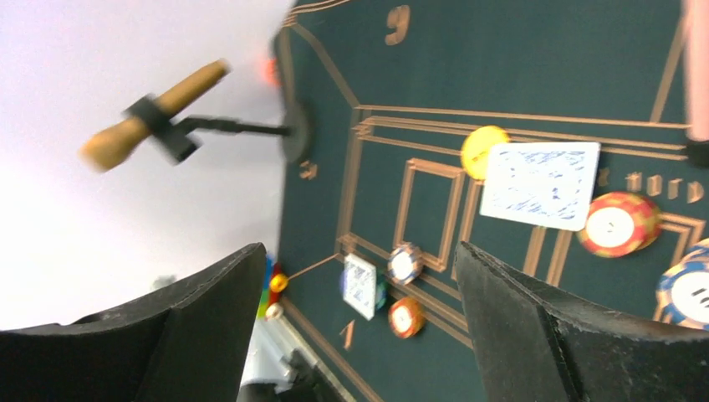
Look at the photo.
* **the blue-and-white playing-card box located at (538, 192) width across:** 9 centimeters
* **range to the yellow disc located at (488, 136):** 33 centimeters
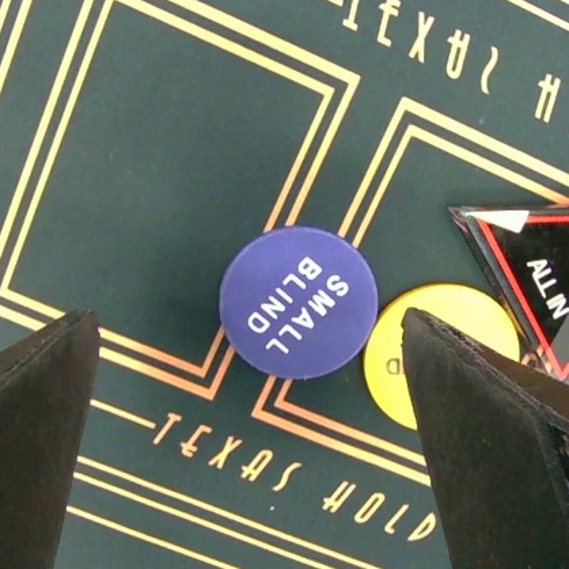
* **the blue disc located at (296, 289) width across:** 5 centimeters
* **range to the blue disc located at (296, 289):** 18 centimeters
